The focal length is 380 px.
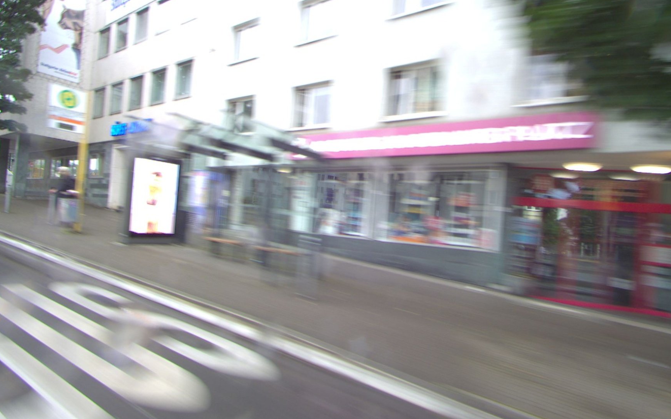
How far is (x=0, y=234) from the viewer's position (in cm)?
865

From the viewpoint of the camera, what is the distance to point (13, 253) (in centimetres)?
727

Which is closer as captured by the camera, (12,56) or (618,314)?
(618,314)

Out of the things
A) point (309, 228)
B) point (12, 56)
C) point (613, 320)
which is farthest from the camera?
point (12, 56)

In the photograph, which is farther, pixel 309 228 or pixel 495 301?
pixel 309 228

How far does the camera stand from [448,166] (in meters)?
9.75

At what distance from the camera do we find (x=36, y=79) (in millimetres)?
19670

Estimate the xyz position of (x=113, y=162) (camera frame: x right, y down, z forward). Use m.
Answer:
(-11.10, -2.27, 19.50)

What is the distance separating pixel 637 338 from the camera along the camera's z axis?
18.8 ft

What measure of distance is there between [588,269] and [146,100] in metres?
19.7

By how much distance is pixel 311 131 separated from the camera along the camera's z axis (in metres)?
11.6

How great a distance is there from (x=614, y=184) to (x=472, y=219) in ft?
10.6

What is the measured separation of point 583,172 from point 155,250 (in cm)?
1032

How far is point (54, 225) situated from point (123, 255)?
4.77 m

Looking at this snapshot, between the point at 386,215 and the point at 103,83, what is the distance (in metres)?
18.0

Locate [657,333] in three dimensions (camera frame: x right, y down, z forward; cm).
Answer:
(536, 198, 616)

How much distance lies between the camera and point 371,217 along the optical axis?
11.0m

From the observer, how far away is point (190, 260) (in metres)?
7.61

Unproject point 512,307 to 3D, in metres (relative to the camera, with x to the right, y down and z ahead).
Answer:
(3.25, 1.74, 6.88)

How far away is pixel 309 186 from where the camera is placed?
490 inches

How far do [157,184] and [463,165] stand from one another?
752cm

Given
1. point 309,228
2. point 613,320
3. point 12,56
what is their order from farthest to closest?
1. point 12,56
2. point 309,228
3. point 613,320

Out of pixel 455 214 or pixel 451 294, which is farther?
pixel 455 214
